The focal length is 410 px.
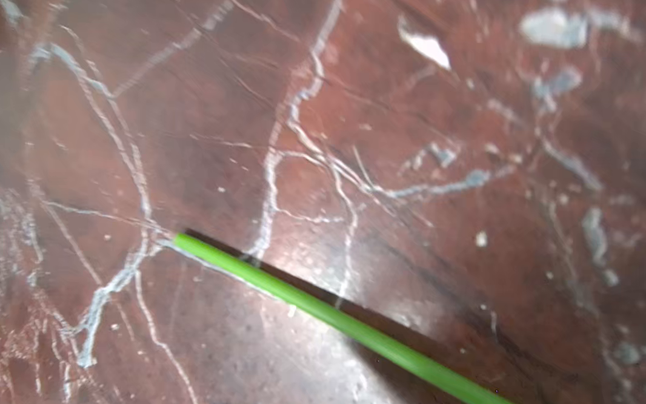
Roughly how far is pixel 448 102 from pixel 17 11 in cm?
21.0

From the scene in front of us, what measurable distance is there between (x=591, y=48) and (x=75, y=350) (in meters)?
0.22

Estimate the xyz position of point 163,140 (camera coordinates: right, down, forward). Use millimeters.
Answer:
(-61, -22, 151)

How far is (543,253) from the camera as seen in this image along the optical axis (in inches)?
3.96

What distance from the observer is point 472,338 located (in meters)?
0.11

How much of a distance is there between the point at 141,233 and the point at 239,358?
0.202ft

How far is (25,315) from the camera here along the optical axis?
20.3 centimetres

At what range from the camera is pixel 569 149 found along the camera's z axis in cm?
9.7

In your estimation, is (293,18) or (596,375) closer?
(596,375)

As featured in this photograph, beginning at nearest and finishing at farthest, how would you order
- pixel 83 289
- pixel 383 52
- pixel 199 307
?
pixel 383 52 < pixel 199 307 < pixel 83 289

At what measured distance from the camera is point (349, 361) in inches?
4.89

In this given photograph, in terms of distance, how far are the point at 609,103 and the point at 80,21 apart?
0.624 feet

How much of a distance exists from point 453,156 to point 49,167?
0.18 metres

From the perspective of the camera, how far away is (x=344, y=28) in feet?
0.39

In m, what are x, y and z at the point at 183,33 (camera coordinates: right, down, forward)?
(-0.051, -0.057, 0.144)

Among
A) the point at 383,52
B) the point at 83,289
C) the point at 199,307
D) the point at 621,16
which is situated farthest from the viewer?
the point at 83,289

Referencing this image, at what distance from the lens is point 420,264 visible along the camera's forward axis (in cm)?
11.3

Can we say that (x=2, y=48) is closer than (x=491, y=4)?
No

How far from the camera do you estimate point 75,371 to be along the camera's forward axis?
0.612 feet

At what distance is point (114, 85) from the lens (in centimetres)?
16.2

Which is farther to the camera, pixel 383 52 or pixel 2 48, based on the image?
pixel 2 48

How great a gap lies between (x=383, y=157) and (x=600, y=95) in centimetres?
5.0

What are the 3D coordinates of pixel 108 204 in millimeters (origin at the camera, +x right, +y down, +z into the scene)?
(-92, 1, 168)
